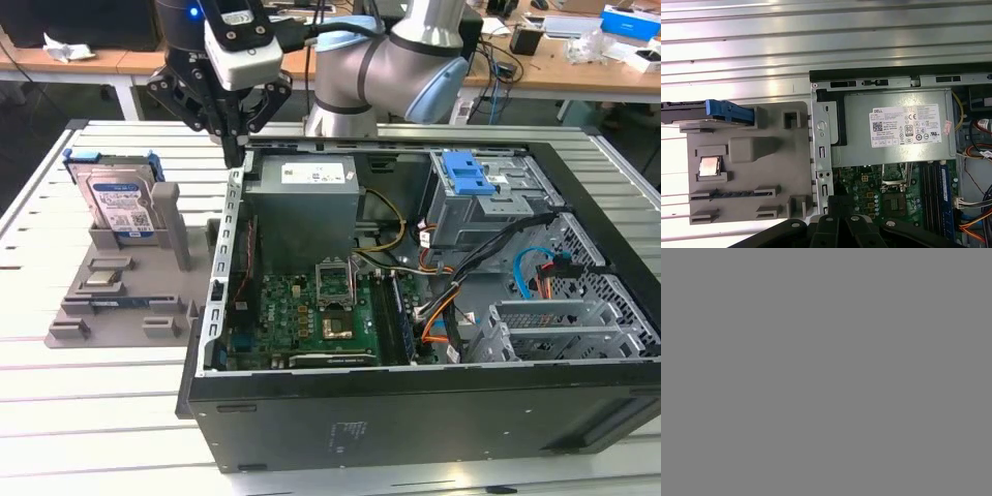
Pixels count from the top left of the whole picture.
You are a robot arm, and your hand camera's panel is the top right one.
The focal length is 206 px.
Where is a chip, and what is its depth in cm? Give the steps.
Pixel: (709, 166)
Opposite edges: (699, 166), (719, 166)
Size in the image = 719 − 699 = 20 px
True size ≈ 3.5 cm
Depth = focal length × true size ÷ size in the image = 206 × 3.5 ÷ 20 = 36.0 cm
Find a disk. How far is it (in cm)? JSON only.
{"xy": [692, 116], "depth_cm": 22.1}
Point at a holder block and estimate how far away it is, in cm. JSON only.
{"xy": [744, 155], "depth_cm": 23.0}
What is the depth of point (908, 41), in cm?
39.2
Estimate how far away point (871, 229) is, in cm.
10.1
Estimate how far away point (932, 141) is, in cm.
22.2
